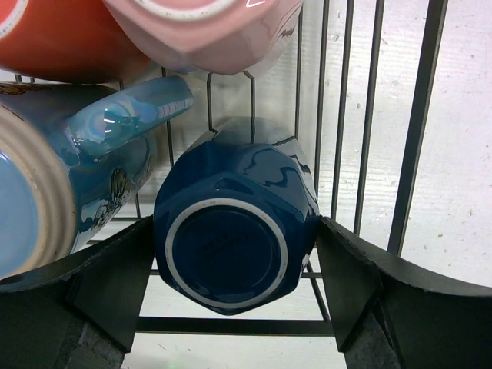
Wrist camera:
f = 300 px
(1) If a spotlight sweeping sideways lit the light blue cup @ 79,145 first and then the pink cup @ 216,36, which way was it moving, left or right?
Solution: right
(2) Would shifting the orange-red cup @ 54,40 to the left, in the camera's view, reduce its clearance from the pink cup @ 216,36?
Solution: no
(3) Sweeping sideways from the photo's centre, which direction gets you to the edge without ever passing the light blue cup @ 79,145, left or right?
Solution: right
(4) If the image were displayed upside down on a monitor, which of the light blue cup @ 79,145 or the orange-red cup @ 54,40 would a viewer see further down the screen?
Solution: the orange-red cup
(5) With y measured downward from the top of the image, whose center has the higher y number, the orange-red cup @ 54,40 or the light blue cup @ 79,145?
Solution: the light blue cup
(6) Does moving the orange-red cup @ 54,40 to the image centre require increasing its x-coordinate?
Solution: yes
